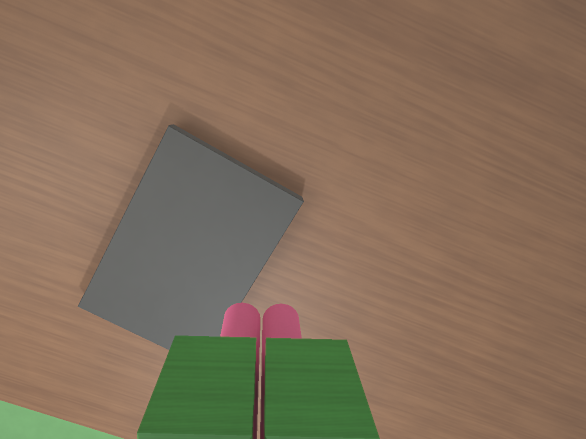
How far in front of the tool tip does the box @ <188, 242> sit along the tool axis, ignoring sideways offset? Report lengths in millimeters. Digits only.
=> 209
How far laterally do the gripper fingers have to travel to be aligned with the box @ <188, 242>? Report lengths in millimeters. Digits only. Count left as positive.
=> +73
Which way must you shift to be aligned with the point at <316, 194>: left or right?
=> right
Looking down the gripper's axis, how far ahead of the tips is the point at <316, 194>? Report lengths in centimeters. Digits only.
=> 23.1
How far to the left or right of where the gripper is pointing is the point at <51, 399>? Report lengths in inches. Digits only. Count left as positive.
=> +9.5
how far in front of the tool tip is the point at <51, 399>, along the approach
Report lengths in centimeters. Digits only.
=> 22.5
